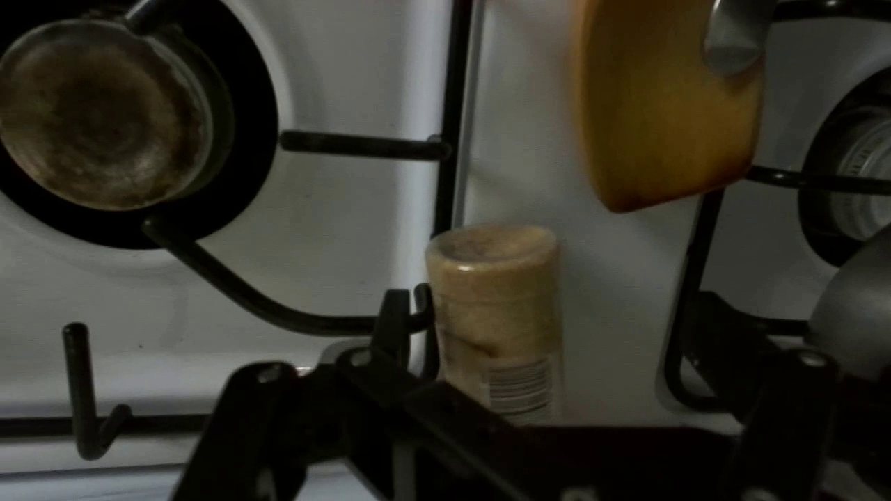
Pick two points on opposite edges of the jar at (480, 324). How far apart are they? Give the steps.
True span ≈ 4.1 cm
Edges: (435, 326), (561, 322)
Span in the image = √((561 − 435)² + (326 − 322)²) = 126 px
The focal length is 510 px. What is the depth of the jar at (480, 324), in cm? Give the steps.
Distance from the camera = focal length × true span ÷ span in the image = 510 × 4.1 ÷ 126 = 16.6 cm
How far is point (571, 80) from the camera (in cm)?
16.8
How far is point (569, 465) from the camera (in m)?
0.075
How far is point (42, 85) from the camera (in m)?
0.157
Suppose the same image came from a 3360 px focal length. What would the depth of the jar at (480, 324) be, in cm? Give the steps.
Distance from the camera = focal length × true span ÷ span in the image = 3360 × 4.1 ÷ 126 = 109.3 cm
